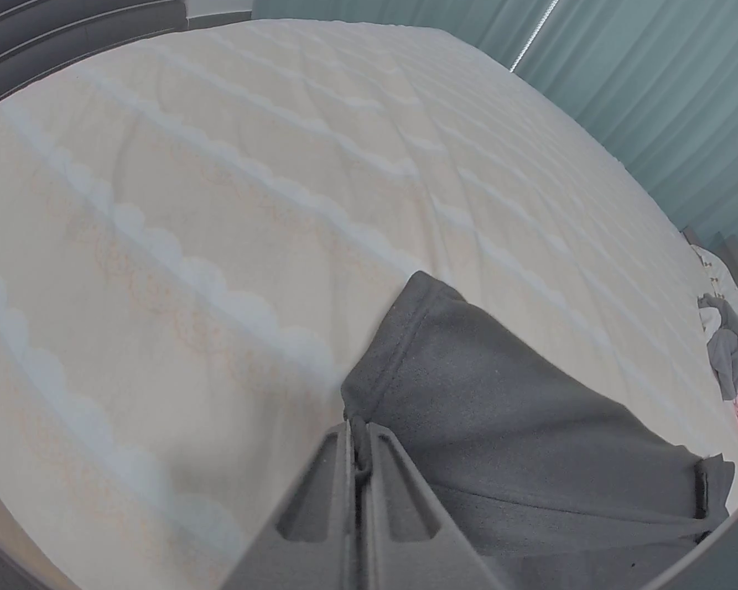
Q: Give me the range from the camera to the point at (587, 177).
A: Approximately 0.448 meters
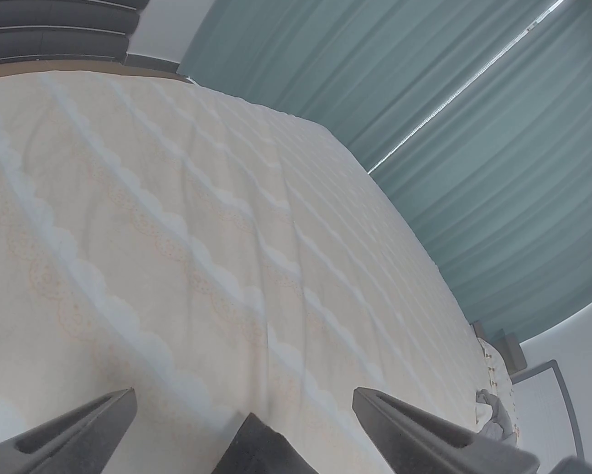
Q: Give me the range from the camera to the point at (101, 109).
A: Approximately 0.183 meters
